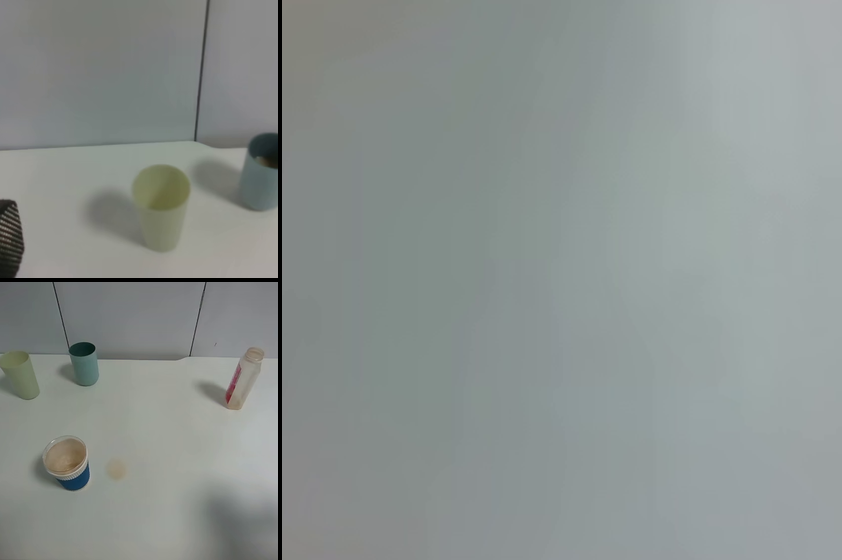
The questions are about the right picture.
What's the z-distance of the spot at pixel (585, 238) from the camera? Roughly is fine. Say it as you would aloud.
Forty-two centimetres.

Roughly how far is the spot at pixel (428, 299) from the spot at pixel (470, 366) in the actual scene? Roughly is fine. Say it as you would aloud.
Three centimetres.

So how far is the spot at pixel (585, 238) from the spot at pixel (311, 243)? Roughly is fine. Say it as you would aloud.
Ten centimetres.

